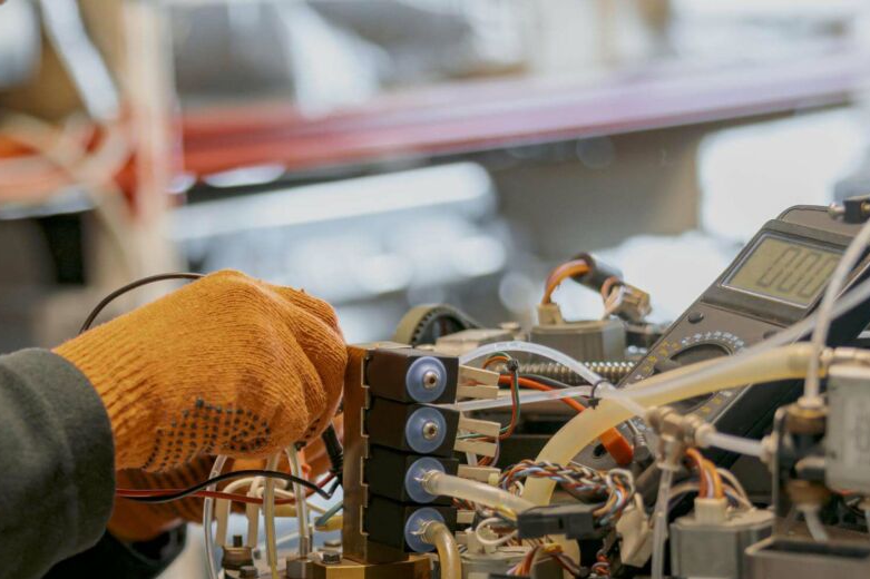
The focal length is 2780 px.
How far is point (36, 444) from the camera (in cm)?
113.3
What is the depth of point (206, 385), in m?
1.216
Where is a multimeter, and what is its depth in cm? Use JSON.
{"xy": [761, 308], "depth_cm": 126.9}
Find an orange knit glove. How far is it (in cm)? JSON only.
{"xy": [215, 371], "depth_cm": 122.0}
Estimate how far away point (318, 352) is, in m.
1.269
